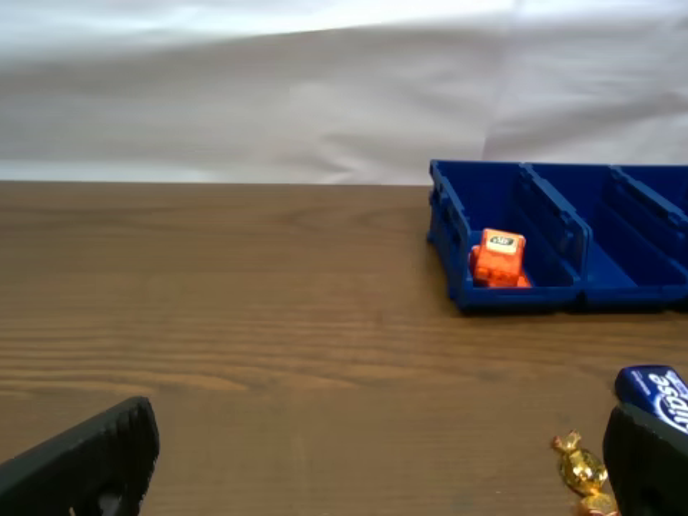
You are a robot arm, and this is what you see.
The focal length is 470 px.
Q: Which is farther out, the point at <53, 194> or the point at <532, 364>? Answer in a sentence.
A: The point at <53, 194> is further away.
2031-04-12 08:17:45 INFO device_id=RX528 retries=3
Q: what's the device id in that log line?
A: the device id is RX528.
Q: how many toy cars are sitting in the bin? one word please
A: one
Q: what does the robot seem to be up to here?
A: sorting small items into bins
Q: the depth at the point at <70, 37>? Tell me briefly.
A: 52.2cm or so.
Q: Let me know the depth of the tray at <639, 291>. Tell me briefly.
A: About 37.1cm from the camera.
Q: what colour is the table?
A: the table is brown.
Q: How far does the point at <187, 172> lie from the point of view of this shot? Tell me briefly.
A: Maybe 60.8cm.
